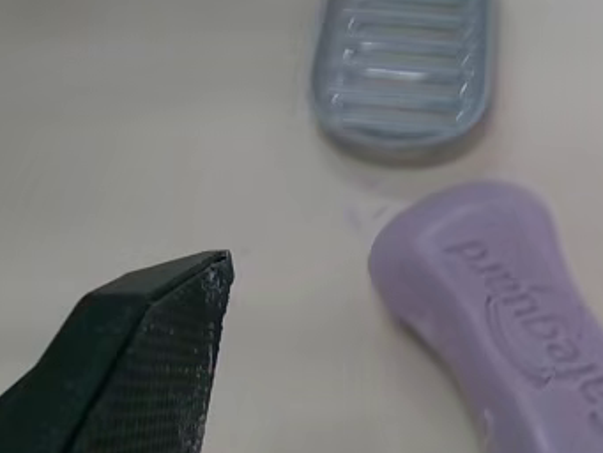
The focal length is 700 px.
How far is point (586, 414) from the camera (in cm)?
14.7
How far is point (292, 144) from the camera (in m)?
0.20
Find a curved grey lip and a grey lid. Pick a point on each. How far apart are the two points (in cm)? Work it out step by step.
Curved grey lip: pixel (389, 149), depth ≈ 20.0 cm
Grey lid: pixel (405, 39), depth ≈ 22.9 cm
Offset across the image ≈ 4.0 cm
Depth offset = 22.9 − 20.0 = 2.9 cm
Total distance = √(offset across the image² + depth offset²) = √(4.0² + 2.9²) = 4.9 cm
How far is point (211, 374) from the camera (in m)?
0.10
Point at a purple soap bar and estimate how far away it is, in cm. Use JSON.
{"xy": [595, 452], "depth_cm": 14.3}
